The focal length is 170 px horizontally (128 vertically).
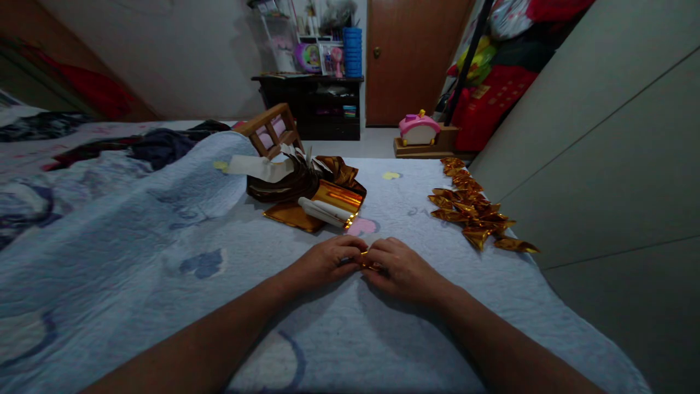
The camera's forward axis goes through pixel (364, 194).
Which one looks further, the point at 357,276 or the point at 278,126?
the point at 278,126

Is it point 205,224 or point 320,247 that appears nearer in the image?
point 320,247

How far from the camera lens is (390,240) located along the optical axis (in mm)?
287

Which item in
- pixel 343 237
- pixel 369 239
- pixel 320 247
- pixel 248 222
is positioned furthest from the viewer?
pixel 248 222

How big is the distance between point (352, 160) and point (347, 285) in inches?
19.81

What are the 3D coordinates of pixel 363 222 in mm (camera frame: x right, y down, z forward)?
(-2, 81, 372)

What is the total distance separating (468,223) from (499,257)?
0.090 metres

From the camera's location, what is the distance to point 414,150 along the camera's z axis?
112.8 centimetres

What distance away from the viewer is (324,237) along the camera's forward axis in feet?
1.118

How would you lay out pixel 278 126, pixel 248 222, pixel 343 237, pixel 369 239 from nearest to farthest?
1. pixel 343 237
2. pixel 369 239
3. pixel 248 222
4. pixel 278 126

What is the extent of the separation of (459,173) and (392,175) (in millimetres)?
199

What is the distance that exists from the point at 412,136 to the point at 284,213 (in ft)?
3.175

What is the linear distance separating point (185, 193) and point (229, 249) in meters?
0.229

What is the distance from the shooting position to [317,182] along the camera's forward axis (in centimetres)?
40.4

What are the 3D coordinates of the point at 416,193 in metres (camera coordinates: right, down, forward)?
(0.138, -0.003, 0.448)

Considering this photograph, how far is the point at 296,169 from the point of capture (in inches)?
15.35

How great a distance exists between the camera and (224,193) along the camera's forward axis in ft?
1.580

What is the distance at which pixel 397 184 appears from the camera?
478 mm

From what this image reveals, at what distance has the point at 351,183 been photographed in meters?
0.437

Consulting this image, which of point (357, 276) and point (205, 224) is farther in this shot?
point (205, 224)

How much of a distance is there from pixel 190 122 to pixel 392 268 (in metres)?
1.373

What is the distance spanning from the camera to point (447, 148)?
1.124m

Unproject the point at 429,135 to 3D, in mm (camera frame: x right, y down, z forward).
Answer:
(402, -484, 1049)
